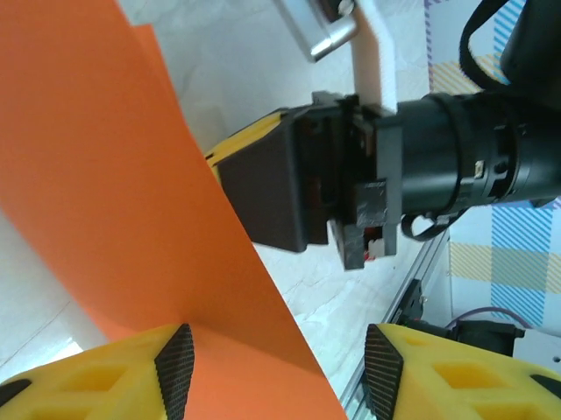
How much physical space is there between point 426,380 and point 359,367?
0.367 meters

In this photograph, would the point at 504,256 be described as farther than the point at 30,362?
Yes

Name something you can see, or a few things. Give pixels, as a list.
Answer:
- raised sheet (106,175)

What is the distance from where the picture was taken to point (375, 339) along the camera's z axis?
0.085 metres

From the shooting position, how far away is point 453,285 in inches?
29.26

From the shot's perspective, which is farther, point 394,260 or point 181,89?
point 394,260

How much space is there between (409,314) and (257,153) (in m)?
0.442

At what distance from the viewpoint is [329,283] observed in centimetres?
31.8

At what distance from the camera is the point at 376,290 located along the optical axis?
410 mm

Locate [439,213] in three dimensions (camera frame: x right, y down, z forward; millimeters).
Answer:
(78, 1, 164)

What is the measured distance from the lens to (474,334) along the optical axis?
0.391 metres

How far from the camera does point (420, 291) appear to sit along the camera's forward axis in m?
0.530

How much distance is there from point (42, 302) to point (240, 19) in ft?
0.600

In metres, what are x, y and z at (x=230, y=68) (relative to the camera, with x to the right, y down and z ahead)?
(-0.027, -0.085, 0.203)

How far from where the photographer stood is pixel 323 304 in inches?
12.35

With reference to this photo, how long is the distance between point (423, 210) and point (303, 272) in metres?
0.140

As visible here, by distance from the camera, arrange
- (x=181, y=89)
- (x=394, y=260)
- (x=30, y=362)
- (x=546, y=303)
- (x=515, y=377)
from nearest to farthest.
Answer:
1. (x=515, y=377)
2. (x=30, y=362)
3. (x=181, y=89)
4. (x=394, y=260)
5. (x=546, y=303)

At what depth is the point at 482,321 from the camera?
397 millimetres
